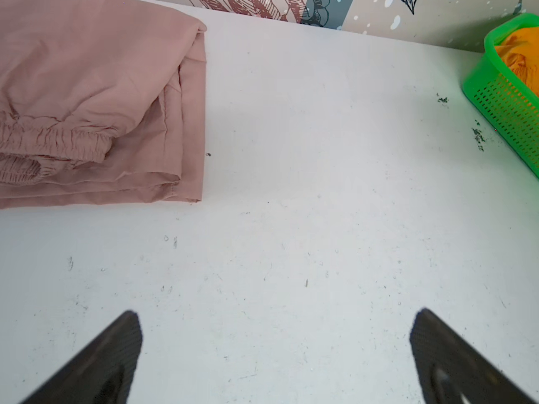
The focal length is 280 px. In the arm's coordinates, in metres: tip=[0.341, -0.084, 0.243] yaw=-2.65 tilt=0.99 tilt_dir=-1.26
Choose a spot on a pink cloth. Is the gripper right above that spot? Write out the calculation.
Pink cloth: pixel (42, 91)
Spot straight below the gripper: (212, 326)
Offset right in the picture ≈ -0.205 m
Offset up in the picture ≈ 0.210 m
Picture right, in the arm's axes = (cos(yaw), sin(yaw)) = (cos(-2.65), sin(-2.65)) = (-0.882, -0.472)
Picture up, in the arm's axes = (-sin(yaw), cos(yaw)) = (0.472, -0.882)
Move = offset right × picture right + offset up × picture up = -0.205 × (-0.882, -0.472) + 0.210 × (0.472, -0.882) = (0.280, -0.088) m
New position = tip + move = (0.341, -0.084) + (0.280, -0.088) = (0.621, -0.172) m
Length of the move = √(0.280² + (-0.088)²) = 0.294 m
Lined up (within 0.02 m)? 0.294 ≥ 0.02, so no
